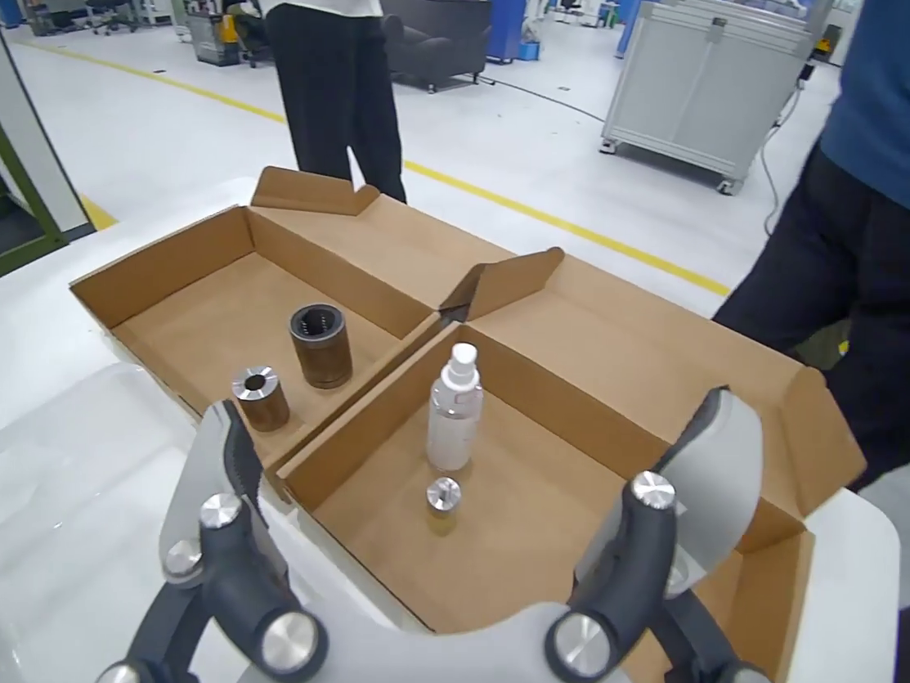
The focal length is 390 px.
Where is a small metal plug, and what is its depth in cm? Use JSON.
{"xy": [443, 497], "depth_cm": 28.7}
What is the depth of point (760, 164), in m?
2.758
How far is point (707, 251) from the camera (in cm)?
189.9
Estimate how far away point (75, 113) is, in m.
2.460
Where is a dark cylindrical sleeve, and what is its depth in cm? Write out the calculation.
Position in the image: (318, 346)
Opposite edges: (296, 353), (348, 339)
Size in the image = √((348 − 296)² + (353 − 339)²) = 54 px
True size ≈ 4.8 cm
Distance from the camera = focal length × true size ÷ size in the image = 390 × 4.8 ÷ 54 = 34.7 cm
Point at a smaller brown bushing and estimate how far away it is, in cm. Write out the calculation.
Position in the image: (259, 398)
Opposite edges: (247, 369), (277, 429)
Size in the image = √((277 − 247)² + (429 − 369)²) = 67 px
True size ≈ 6.0 cm
Distance from the camera = focal length × true size ÷ size in the image = 390 × 6.0 ÷ 67 = 34.9 cm
